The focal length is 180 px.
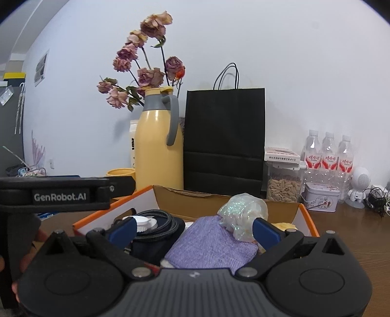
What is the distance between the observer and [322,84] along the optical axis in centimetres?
44.3

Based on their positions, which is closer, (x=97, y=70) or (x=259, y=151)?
(x=259, y=151)

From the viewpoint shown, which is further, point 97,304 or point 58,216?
point 58,216

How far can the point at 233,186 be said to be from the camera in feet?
1.755

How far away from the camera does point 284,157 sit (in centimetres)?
42.5

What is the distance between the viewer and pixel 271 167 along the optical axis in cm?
47.2

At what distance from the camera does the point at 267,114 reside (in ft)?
1.819

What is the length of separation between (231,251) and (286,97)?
0.537 metres

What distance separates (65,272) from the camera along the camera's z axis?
0.148 ft

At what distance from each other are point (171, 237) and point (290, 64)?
0.632 meters

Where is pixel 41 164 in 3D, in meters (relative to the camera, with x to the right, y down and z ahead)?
(-1.552, -0.119, 1.334)

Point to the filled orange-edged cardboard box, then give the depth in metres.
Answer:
(117, 207), 0.301 metres

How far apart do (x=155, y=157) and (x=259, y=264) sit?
42.3cm

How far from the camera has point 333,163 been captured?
450 mm

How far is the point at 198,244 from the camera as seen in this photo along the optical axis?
23.7cm

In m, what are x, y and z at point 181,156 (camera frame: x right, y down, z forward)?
(-0.040, -0.053, 0.497)

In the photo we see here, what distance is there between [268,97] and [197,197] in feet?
1.388

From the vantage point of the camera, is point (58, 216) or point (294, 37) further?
point (294, 37)
